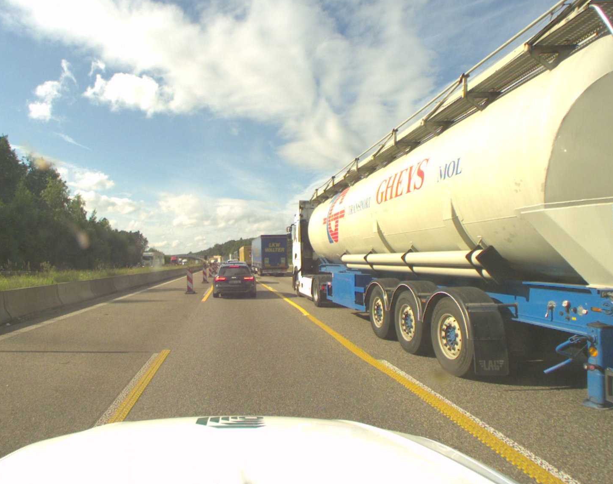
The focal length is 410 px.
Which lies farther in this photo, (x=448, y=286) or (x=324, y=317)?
(x=324, y=317)

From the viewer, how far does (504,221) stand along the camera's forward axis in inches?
197

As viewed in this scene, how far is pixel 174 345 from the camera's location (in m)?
7.16

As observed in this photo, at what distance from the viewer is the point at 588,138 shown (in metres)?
3.94

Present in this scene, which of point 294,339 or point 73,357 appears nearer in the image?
point 73,357

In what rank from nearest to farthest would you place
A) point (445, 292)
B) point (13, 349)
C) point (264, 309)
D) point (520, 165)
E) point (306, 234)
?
point (520, 165) → point (445, 292) → point (13, 349) → point (264, 309) → point (306, 234)

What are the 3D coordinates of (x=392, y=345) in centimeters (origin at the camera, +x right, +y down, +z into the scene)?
(142, 181, 770)

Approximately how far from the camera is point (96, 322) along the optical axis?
9.70 meters

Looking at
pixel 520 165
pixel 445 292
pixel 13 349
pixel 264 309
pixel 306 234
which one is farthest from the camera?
pixel 306 234

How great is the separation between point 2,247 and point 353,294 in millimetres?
51718

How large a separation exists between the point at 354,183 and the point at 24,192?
2292 inches

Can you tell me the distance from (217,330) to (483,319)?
17.9 ft

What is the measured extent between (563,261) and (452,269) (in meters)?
1.52

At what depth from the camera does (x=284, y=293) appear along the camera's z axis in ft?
63.6

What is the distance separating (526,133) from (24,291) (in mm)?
12525

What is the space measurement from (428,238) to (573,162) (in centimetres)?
290

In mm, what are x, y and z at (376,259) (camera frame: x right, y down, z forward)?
(1301, 356, 8720)

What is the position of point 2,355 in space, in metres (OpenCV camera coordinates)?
(-5.03, 1.85, 5.93)

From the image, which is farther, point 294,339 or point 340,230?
point 340,230

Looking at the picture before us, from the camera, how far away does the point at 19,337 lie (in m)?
7.54

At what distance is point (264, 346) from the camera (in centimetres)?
737

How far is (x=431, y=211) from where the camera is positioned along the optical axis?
634cm

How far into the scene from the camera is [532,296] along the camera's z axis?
5.33 m
